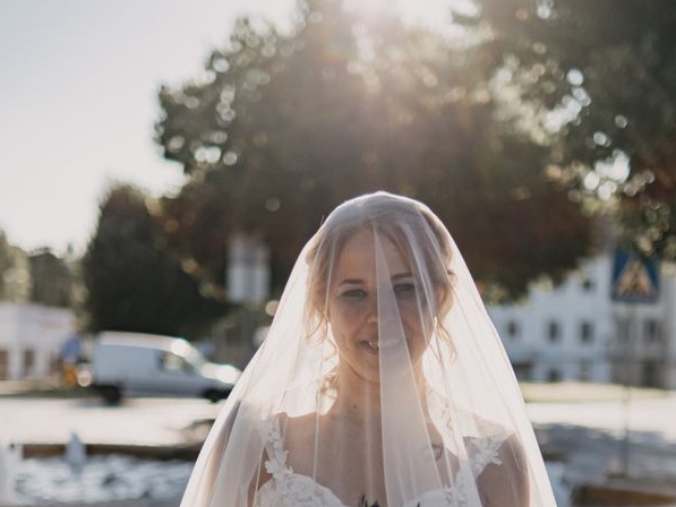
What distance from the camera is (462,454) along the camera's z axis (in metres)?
2.80

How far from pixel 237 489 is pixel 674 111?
38.8 ft

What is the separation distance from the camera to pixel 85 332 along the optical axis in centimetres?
5263

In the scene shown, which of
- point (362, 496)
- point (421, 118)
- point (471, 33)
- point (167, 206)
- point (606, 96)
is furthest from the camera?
point (167, 206)

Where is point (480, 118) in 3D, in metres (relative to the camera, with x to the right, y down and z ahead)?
(3.04, -2.88, 25.61)

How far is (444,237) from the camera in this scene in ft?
9.61

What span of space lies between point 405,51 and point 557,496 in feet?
57.0

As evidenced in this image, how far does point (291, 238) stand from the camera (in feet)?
86.8

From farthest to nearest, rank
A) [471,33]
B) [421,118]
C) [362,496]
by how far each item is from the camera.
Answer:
1. [421,118]
2. [471,33]
3. [362,496]

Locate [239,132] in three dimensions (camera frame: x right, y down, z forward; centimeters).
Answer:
(-220, -269, 2682)

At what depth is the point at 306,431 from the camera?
278 cm

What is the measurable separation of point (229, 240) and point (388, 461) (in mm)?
25647

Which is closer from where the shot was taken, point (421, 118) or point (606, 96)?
point (606, 96)

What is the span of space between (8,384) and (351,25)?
3277 centimetres

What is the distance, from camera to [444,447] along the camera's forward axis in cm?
284

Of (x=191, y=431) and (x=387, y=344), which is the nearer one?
(x=387, y=344)

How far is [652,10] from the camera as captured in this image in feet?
46.0

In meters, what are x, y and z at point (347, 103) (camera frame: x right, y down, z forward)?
(0.19, -3.11, 24.93)

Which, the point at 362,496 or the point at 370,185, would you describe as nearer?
the point at 362,496

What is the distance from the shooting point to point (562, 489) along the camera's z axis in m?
8.28

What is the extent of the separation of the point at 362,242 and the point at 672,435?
23060 millimetres

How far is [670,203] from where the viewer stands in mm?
16986

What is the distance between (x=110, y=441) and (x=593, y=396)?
33.3 meters
